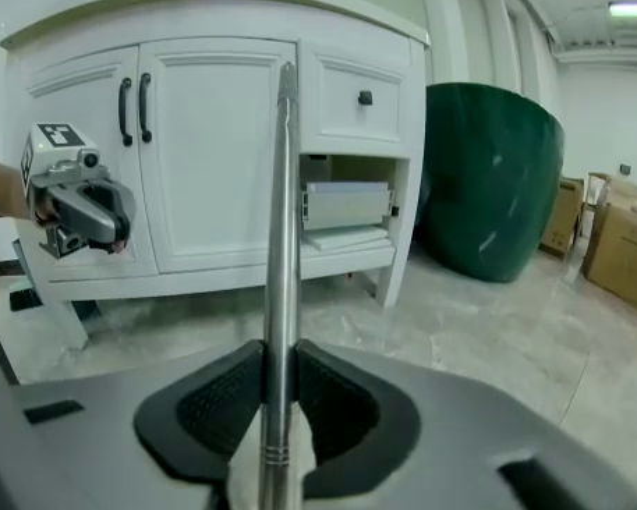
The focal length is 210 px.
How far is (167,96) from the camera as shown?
0.243 metres

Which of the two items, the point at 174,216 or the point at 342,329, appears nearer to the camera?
the point at 174,216

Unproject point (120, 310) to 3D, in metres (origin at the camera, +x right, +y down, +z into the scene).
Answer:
(-0.627, 0.195, 0.495)

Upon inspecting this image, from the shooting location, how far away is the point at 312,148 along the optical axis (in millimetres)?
376

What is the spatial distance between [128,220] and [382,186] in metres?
0.527

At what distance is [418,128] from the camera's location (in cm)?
46.1

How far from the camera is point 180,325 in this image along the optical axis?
0.503m

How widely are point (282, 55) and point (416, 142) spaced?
1.199 feet

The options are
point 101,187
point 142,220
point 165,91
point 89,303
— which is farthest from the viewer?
point 89,303

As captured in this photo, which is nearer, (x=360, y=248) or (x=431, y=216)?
(x=360, y=248)

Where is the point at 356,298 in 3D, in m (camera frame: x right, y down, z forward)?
(0.126, 0.145, 0.703)

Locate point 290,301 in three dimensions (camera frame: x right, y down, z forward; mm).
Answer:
(-15, 26, 116)

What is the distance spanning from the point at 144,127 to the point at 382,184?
1.737 feet

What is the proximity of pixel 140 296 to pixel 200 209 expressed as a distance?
0.790 feet

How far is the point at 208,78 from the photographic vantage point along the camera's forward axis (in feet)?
0.852

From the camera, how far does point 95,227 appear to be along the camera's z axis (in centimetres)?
13.1

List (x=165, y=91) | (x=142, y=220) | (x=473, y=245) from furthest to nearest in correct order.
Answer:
(x=473, y=245) → (x=142, y=220) → (x=165, y=91)

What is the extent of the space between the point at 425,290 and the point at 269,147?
2.365 feet

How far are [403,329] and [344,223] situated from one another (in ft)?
1.121

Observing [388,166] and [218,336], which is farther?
[388,166]

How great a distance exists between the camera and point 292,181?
0.450 ft

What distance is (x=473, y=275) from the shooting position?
0.843m

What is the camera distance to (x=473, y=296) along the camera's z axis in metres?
0.738
